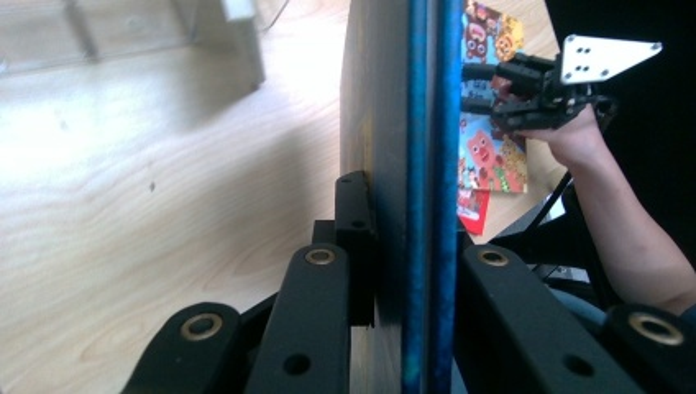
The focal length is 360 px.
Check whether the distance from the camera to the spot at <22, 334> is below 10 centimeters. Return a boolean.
false

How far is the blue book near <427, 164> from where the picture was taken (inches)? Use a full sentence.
From the viewpoint of this photo, the blue book near <427, 164> is 2.5 inches away.

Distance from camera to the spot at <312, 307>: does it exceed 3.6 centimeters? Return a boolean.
true

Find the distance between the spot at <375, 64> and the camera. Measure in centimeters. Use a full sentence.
From the lens, the spot at <375, 64> is about 9.5 centimeters away.

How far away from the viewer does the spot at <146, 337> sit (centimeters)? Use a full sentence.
The spot at <146, 337> is at a depth of 29.2 centimeters.

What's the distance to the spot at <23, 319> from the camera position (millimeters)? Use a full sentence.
The spot at <23, 319> is at a depth of 257 millimeters.

